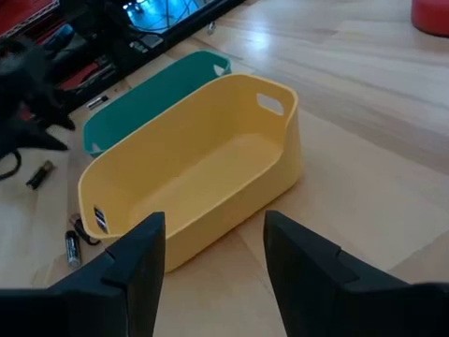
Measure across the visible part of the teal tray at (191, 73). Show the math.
True size ≈ 16.0 cm
Edges: (83, 142), (220, 56)
Size in pixels = √((220 - 83)² + (142 - 56)²) = 162 px
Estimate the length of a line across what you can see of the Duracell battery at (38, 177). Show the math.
True size ≈ 4.7 cm
Edges: (29, 188), (51, 163)
Size in pixels = √((51 - 29)² + (188 - 163)²) = 33 px
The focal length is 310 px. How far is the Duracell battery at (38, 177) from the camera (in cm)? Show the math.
Distance = focal length · true size / size in pixels = 310 · 4.7 / 33 = 44.2 cm
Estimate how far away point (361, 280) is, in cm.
5.9
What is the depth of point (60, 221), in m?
0.325
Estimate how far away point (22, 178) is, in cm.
47.5
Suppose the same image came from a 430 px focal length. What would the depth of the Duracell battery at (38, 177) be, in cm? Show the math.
Distance = focal length · true size / size in pixels = 430 · 4.7 / 33 = 61.2 cm
